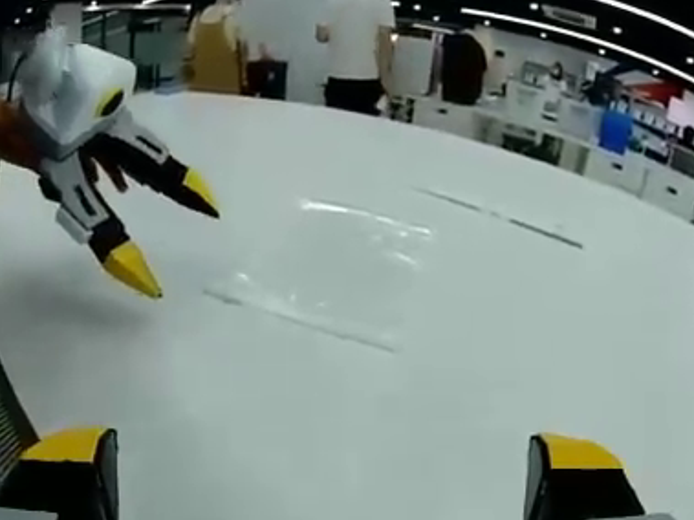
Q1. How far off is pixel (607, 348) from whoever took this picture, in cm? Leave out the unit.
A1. 28.3

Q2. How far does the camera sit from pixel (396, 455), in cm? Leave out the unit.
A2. 19.7

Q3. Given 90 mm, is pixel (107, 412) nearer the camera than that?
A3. No.

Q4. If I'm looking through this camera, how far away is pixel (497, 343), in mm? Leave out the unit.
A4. 283

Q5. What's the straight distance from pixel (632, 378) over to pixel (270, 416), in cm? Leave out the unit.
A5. 28.8

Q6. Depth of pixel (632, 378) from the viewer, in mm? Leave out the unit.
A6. 252

